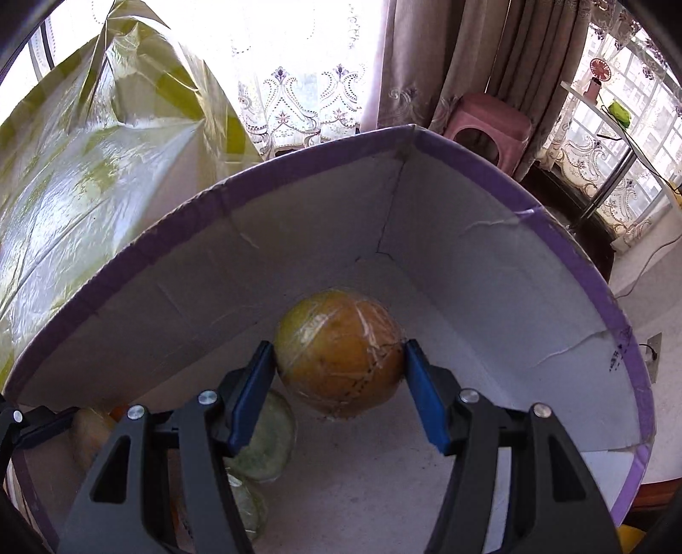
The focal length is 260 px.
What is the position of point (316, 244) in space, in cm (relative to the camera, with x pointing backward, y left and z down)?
(-15.7, 1.4, -2.2)

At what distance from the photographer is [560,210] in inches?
41.04

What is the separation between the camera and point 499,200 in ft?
0.359

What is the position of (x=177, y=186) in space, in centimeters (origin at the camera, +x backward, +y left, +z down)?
(-10.5, 7.9, -4.6)

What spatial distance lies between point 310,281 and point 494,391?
164 millimetres

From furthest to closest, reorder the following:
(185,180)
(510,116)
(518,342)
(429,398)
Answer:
(510,116)
(518,342)
(185,180)
(429,398)

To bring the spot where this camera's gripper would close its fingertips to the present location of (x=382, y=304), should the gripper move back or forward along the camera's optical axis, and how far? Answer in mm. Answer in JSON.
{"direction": "forward", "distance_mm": 64}

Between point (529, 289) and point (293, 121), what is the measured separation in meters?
0.964

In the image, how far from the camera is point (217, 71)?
49.8 cm

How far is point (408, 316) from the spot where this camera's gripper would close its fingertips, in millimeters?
79

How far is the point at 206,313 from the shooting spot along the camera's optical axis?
0.139m

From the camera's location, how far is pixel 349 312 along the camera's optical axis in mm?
109

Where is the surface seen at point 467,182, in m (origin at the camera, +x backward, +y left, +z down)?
(-0.117, -0.066, -0.051)

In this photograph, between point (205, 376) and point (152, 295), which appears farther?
point (205, 376)

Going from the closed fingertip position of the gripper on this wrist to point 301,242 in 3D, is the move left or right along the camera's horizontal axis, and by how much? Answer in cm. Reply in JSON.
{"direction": "left", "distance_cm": 2.3}

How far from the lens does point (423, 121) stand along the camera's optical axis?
79.0cm

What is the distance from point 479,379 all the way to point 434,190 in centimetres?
13.8

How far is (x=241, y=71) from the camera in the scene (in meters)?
0.544

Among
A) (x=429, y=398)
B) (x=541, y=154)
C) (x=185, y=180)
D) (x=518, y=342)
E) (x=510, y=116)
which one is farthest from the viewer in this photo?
(x=541, y=154)

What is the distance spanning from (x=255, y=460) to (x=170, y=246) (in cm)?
11.7

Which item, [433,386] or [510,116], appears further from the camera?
[510,116]

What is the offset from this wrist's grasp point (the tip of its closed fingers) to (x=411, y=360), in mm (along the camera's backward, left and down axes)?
(24, -29, -3)

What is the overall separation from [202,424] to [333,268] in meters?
0.149

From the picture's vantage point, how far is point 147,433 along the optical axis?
5.3cm

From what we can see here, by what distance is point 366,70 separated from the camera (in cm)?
69.6

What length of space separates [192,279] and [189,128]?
0.085m
